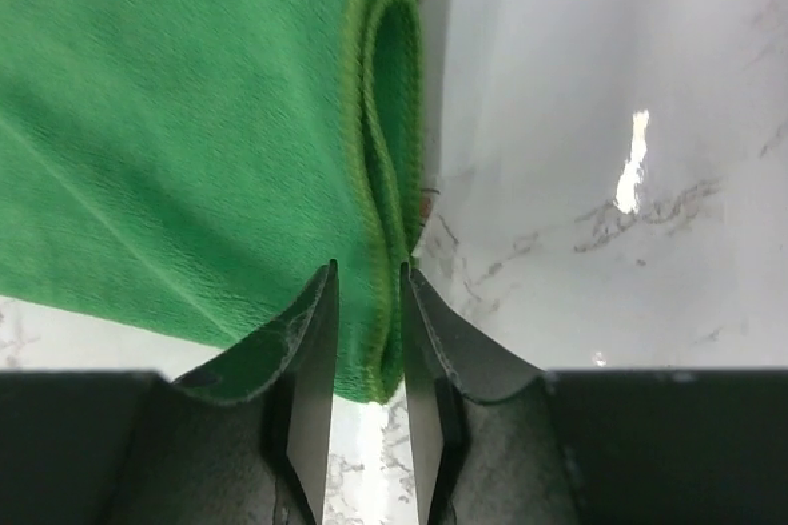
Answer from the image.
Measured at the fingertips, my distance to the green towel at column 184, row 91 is 0.081 meters.
